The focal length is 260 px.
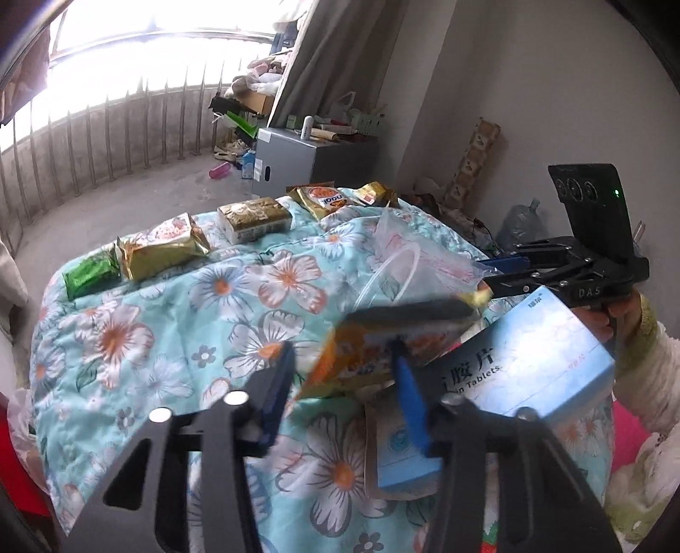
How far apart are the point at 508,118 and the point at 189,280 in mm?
2025

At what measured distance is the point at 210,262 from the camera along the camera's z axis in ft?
0.722

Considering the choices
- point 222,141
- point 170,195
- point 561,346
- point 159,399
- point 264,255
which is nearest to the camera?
point 561,346

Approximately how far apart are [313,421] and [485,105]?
6.727ft

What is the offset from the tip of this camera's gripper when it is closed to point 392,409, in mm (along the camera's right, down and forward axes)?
(31, 38, 10)

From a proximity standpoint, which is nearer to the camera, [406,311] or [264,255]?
[406,311]

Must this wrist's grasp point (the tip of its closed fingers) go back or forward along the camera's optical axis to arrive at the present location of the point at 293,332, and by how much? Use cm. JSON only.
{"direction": "forward", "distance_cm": 5.8}

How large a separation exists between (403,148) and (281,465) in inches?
60.42

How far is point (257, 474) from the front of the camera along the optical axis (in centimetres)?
11.0

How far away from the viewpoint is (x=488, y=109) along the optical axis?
1295mm

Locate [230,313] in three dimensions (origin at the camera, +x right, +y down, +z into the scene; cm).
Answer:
(-8.3, 2.1, 18.5)

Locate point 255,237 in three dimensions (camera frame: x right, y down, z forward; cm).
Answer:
(-9.2, -5.2, 26.8)

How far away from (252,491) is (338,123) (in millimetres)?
1416

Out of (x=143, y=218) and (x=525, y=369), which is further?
(x=143, y=218)

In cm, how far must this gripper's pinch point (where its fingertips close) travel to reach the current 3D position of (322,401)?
4.5

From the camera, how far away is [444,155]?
64.88 inches

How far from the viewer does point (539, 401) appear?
78 mm

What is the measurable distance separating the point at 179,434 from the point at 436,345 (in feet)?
0.410

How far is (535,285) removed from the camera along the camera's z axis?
15.4 cm

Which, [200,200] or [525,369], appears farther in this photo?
[200,200]

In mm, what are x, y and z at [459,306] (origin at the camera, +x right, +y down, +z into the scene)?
(62, 10, 125)

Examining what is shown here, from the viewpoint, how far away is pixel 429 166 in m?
1.666

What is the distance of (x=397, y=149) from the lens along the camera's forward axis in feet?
4.377

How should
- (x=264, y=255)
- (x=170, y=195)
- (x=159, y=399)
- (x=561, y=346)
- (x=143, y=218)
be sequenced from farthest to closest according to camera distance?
1. (x=170, y=195)
2. (x=143, y=218)
3. (x=264, y=255)
4. (x=159, y=399)
5. (x=561, y=346)

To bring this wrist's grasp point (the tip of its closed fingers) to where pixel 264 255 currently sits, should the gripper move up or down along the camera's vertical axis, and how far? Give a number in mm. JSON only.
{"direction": "up", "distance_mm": 65}

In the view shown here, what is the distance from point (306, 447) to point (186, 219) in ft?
0.828

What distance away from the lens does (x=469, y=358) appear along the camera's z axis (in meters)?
0.126
